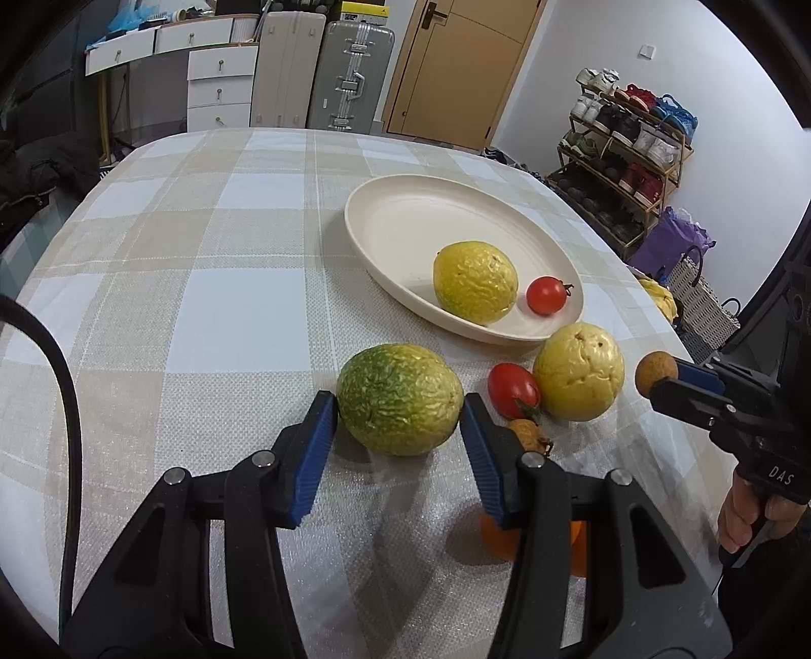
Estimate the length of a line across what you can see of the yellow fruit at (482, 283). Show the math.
Actual size ≈ 5.1 cm
Opposite edges: (433, 263), (516, 298)
Size in the image = sqrt((516 - 433)^2 + (298 - 263)^2) = 90 px
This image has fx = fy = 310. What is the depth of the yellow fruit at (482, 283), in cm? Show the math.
Depth = focal length * actual size / size in the image = 310 * 5.1 / 90 = 17.6 cm
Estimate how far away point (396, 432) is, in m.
0.10
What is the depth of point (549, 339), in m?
0.15
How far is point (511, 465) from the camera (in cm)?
7.5
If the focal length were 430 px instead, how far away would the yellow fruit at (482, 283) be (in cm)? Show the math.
Depth = focal length * actual size / size in the image = 430 * 5.1 / 90 = 24.4 cm
